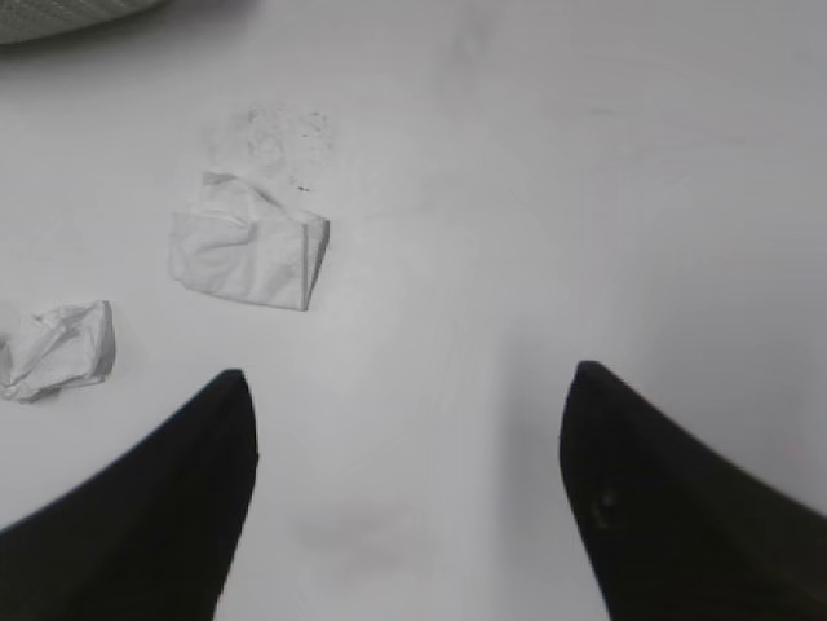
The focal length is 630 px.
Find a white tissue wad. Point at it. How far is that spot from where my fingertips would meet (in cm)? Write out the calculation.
Where the fingertips would meet: at (410, 420), depth ~ 12.1 cm
White tissue wad: at (242, 249), depth ~ 28.8 cm
Forward = object depth - fingertip depth = 28.8 - 12.1 = 16.7 cm
Right of the fingertips ~ -7.8 cm
Down from the fingertips ~ -4.3 cm
Straight-line distance = sqrt(forward**2 + right**2 + down**2) = sqrt(16.7**2 + (-7.8)**2 + (-4.3)**2) = 18.9 cm
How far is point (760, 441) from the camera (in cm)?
26.0
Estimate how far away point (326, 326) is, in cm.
29.1
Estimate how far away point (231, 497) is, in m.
0.106
